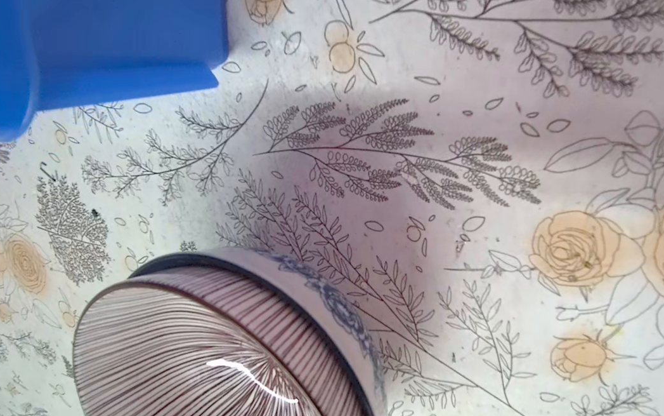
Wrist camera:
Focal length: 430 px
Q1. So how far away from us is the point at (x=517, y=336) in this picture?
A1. It's 157 mm away.

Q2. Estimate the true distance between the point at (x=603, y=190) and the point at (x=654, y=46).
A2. 42 mm

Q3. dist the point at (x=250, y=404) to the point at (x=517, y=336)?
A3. Roughly 116 mm in a straight line.

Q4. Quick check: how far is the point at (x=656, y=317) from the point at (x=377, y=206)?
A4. Roughly 104 mm.

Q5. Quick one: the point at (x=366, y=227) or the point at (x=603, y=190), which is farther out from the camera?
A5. The point at (x=366, y=227) is more distant.

